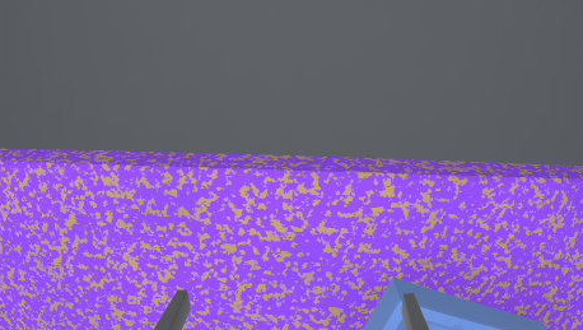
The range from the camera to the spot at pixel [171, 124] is 0.99 metres.
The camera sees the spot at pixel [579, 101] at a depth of 0.93 metres.
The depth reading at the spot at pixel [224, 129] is 0.99 metres.
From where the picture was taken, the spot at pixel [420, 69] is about 0.93 metres away.
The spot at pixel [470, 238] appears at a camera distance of 0.24 metres.
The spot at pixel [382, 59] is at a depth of 0.93 metres.
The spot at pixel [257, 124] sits 0.98 metres from the camera.
